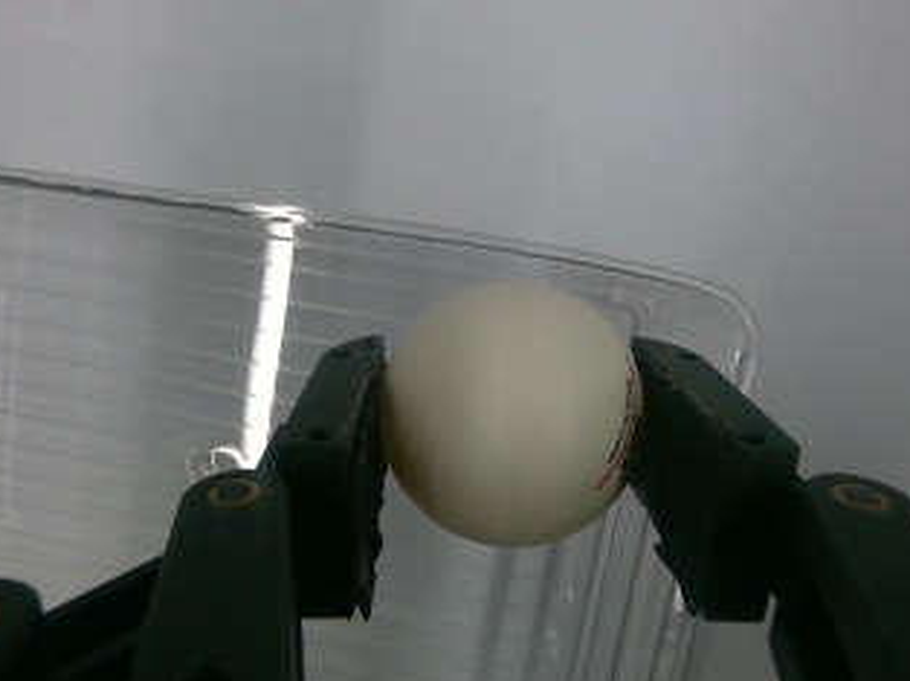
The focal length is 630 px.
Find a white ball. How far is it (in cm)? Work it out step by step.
Position in the image: (508, 378)
Edge pixels: (383, 414), (639, 414)
Apparent span = 639 - 383 = 256 px
Physical span ≈ 3.3 cm
Depth = focal length * physical span / apparent span = 630 * 3.3 / 256 = 8.1 cm
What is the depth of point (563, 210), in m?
0.189
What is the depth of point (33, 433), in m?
0.215
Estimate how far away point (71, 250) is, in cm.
20.5
